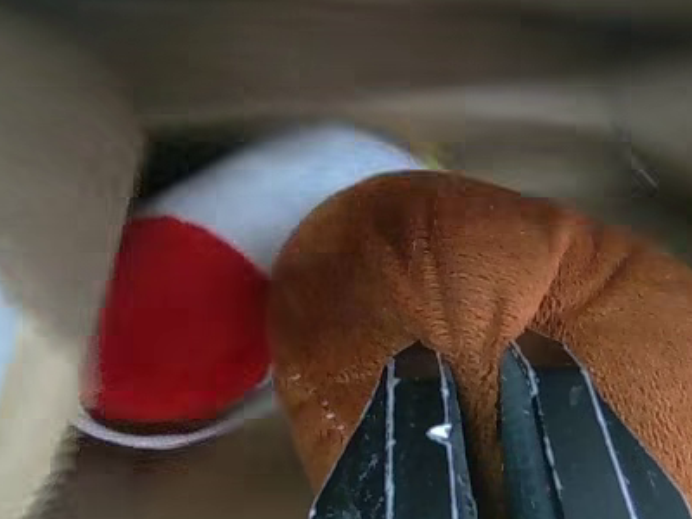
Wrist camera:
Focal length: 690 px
the spot at x=625, y=279 camera depth (cm) = 11.1
range to the spot at x=384, y=334 (cm) = 10.4
deeper of the spot at x=473, y=296 and the spot at x=393, y=381 = spot at x=473, y=296
estimated depth of the spot at x=557, y=462 (cm) = 6.4
distance camera to the spot at x=293, y=350 (cm) = 11.8
